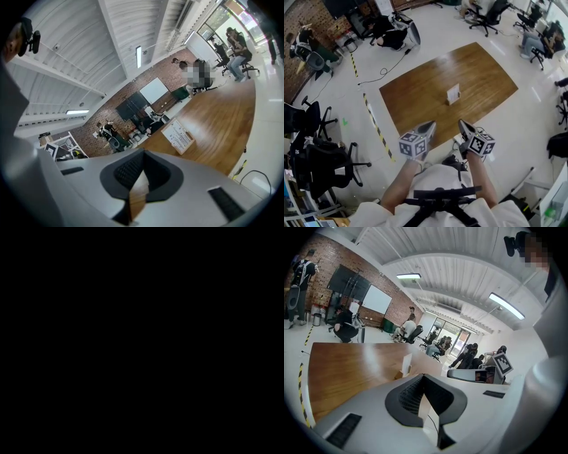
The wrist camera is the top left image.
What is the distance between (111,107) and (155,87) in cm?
250.2

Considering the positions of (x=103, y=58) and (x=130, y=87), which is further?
(x=130, y=87)

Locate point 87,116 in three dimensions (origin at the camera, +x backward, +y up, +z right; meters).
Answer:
(-3.454, -0.192, -3.171)

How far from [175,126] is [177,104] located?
3.290 meters

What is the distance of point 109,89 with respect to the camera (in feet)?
11.349

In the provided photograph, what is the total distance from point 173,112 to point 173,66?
2.995 meters

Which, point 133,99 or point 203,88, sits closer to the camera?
point 203,88

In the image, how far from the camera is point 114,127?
137.95 inches

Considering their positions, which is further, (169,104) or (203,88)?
(169,104)

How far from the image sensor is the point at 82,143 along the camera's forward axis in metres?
3.507

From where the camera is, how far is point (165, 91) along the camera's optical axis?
10.416ft

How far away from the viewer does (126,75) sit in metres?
3.166

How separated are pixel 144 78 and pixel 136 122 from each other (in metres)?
2.371

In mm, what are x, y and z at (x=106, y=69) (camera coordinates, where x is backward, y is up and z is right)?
(-2125, 1625, -1333)

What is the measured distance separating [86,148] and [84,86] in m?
4.018

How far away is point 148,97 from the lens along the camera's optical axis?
3190mm

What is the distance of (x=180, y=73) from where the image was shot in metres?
3.493

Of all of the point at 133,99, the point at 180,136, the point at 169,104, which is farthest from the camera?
the point at 169,104

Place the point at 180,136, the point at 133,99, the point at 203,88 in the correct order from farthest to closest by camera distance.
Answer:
the point at 133,99 > the point at 203,88 > the point at 180,136

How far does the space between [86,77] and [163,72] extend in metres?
3.702

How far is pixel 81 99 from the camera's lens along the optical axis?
6.936 feet

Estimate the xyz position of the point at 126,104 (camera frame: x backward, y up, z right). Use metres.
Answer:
(-2.783, 0.374, -0.637)

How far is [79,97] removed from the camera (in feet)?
7.262
